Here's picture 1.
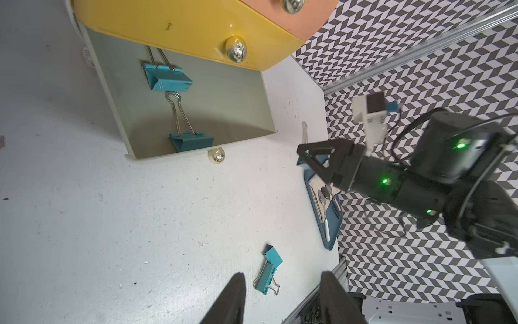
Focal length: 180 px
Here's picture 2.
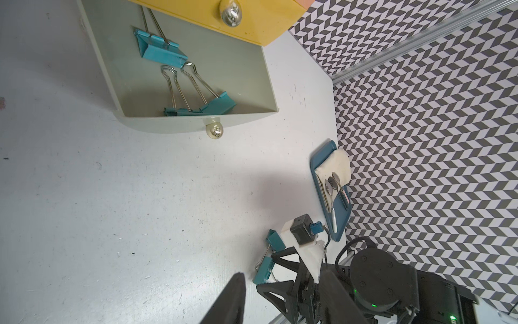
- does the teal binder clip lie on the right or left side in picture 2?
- Left.
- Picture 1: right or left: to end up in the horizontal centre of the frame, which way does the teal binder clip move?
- Right.
